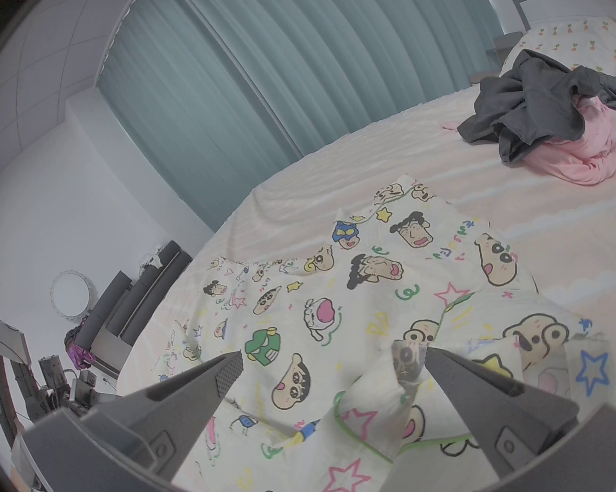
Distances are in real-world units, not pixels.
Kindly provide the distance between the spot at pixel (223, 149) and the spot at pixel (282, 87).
76.0 cm

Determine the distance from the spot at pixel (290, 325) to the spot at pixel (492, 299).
18.9 cm

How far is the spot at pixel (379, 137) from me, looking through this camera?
63.1 cm

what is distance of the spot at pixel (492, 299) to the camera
9.5 cm

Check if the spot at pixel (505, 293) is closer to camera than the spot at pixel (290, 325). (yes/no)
yes

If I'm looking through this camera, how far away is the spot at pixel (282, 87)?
119.6 cm

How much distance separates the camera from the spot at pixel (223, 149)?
162.8 cm

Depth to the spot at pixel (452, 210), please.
18.1 cm

